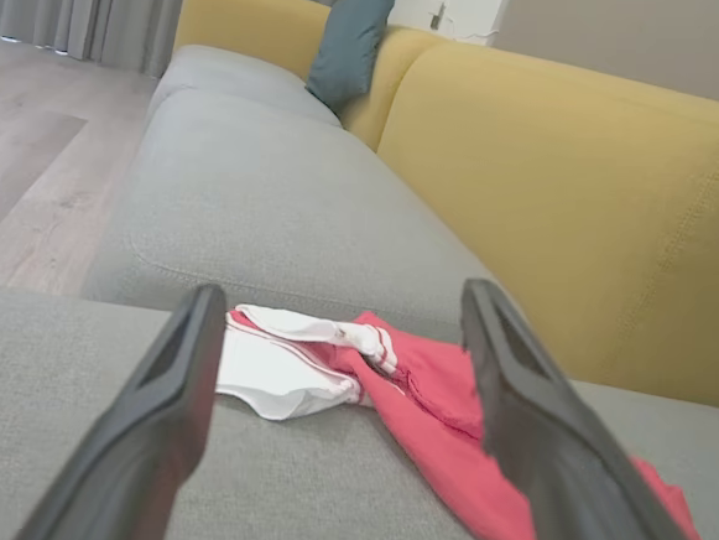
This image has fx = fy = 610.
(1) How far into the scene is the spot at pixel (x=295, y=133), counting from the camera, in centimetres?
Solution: Approx. 135.5 centimetres.
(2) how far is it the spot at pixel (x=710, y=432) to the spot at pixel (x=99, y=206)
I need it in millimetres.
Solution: Approx. 1425 millimetres.
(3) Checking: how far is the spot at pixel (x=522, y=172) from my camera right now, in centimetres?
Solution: Approx. 100.0 centimetres.
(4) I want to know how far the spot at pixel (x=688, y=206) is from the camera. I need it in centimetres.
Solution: Approx. 70.5 centimetres.
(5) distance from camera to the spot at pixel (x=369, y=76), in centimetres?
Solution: Approx. 183.8 centimetres.
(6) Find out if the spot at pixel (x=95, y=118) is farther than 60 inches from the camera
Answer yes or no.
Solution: Yes.
